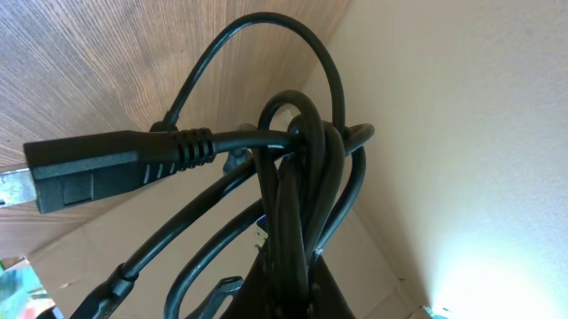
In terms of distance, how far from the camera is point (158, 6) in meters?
0.283

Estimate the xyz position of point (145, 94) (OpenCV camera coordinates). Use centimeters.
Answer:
(-17.8, -8.4, 40.8)

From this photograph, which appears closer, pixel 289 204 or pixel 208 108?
pixel 289 204

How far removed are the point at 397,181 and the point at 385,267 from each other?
36.4cm

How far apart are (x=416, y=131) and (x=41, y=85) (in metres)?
0.528

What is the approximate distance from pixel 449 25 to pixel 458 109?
0.120m

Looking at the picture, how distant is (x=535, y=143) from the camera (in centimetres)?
37.6

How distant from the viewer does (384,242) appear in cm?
93.1

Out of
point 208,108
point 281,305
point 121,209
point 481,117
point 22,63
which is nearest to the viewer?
point 281,305

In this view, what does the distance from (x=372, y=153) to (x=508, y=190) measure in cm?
30.9

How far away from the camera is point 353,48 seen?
0.577m

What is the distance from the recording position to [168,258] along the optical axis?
81.4 centimetres

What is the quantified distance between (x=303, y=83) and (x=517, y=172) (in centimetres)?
51.1

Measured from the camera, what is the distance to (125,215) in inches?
33.02

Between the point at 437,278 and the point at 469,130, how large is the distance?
0.483 meters

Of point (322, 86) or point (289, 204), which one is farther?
point (322, 86)

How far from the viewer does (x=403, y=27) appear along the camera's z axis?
1.496 ft

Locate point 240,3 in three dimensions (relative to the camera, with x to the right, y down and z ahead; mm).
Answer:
(-48, -173, 348)

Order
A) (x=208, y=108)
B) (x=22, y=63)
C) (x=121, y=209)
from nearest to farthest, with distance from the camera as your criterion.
(x=22, y=63)
(x=208, y=108)
(x=121, y=209)

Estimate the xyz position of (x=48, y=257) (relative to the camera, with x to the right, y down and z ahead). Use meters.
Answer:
(-0.590, 0.245, 0.792)

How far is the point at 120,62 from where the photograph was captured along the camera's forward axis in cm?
32.4

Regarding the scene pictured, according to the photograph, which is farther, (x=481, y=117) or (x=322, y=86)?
(x=322, y=86)

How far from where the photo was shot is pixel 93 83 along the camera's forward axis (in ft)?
1.078
